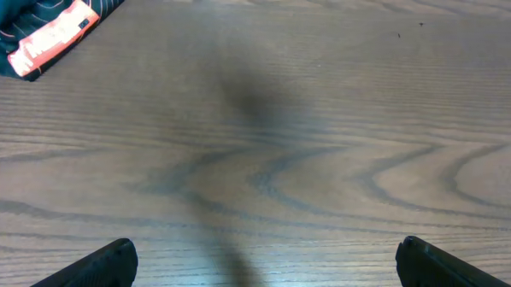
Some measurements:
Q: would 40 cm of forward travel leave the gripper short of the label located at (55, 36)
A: No
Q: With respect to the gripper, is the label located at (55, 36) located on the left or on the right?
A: left
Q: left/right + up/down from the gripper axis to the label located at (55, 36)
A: Left 21.8 cm / up 5.7 cm
